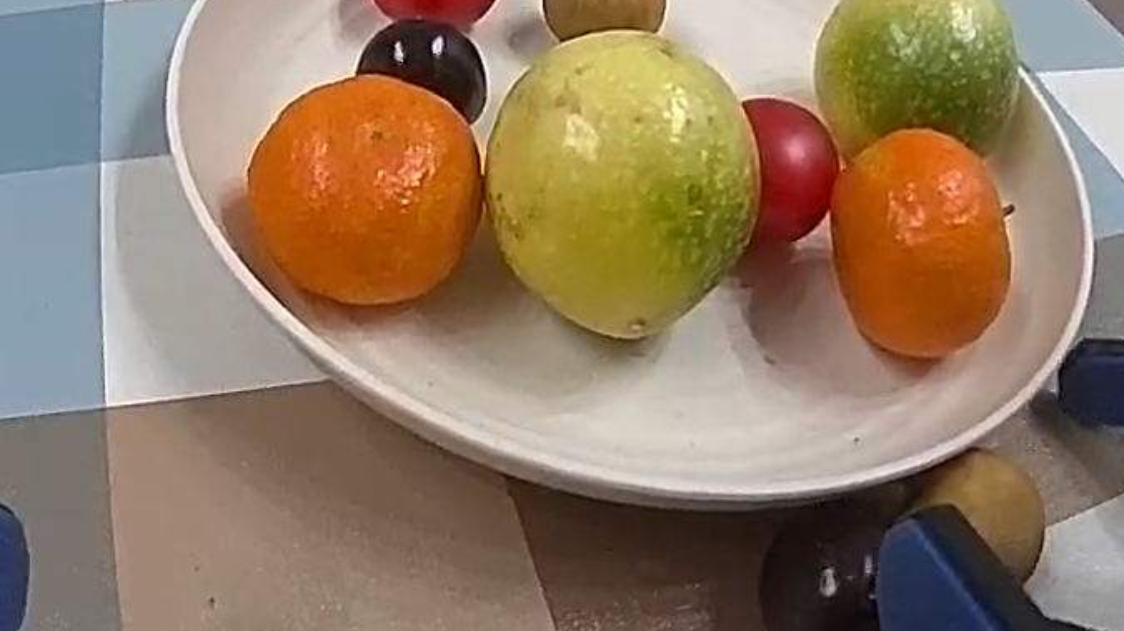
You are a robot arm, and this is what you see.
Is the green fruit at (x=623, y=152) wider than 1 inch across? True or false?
true
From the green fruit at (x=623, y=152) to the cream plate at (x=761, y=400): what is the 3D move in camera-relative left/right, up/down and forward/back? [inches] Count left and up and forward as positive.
[-1.4, -2.1, 1.1]
